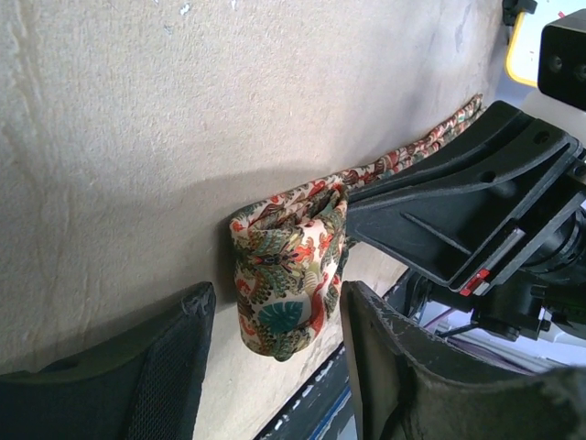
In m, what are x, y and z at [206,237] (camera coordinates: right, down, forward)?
(-0.031, 0.006, 0.142)

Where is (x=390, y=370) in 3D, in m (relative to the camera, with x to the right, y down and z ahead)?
(0.021, 0.033, 0.085)

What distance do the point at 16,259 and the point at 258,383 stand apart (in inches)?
6.02

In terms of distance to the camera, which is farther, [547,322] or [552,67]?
[547,322]

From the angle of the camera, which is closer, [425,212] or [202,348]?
[202,348]

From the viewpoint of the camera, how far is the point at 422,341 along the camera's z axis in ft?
0.294

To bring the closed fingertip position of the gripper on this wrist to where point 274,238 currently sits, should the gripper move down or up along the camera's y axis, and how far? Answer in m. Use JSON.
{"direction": "up", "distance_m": 0.020}

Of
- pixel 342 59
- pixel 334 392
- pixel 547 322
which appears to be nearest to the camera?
pixel 342 59

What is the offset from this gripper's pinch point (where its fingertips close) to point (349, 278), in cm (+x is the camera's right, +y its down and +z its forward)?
(4.4, 1.6, 13.8)

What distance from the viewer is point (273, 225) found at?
0.155 meters

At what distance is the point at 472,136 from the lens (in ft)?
0.702

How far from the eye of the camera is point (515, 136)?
0.686ft

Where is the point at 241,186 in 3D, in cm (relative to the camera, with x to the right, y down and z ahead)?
(-1.9, -1.3, 14.9)

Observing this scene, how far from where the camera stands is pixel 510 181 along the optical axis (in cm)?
19.8

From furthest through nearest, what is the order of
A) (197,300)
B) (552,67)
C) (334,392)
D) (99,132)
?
(334,392) > (552,67) > (197,300) > (99,132)

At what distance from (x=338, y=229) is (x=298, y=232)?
0.088ft

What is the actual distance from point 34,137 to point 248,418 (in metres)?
0.183

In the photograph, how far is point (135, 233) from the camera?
0.115 m

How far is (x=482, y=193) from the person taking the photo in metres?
0.202

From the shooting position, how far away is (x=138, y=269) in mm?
120

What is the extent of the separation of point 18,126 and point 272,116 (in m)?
0.088

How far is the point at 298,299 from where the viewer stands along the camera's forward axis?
0.137 m

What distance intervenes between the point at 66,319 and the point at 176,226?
40 mm

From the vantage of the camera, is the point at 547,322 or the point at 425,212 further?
the point at 547,322

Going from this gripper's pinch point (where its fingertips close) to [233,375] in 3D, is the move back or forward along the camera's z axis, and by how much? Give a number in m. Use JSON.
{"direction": "forward", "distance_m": 0.037}

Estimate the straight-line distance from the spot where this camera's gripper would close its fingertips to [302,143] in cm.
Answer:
6.8

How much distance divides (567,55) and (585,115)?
0.109ft
